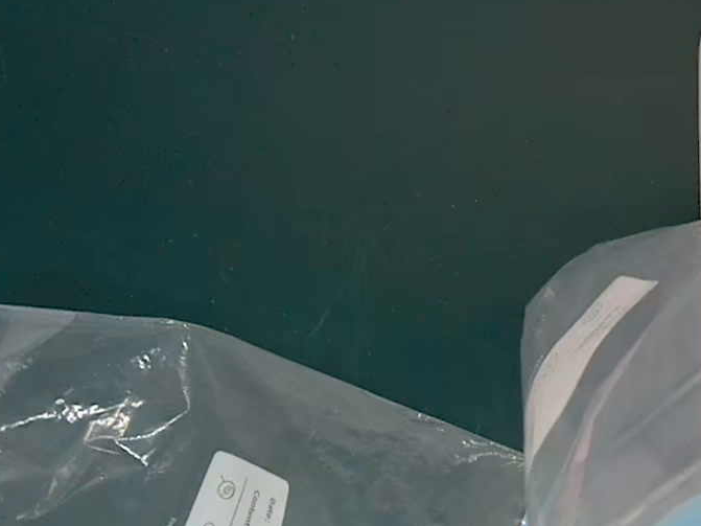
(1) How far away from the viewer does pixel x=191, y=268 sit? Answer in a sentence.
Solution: It's about 46.9 cm away.
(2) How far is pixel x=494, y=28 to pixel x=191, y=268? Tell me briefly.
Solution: Somewhere around 23.6 cm.
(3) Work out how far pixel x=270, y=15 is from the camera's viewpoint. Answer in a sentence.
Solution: Its depth is about 51.8 cm.
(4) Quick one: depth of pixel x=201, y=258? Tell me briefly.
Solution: Around 47.0 cm.
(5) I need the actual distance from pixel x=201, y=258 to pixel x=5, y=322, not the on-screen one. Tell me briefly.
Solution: ~10.7 cm
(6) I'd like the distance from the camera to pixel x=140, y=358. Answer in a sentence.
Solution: The camera is 45.0 cm from pixel x=140, y=358.
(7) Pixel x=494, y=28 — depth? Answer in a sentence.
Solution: It's roughly 47.7 cm from the lens.
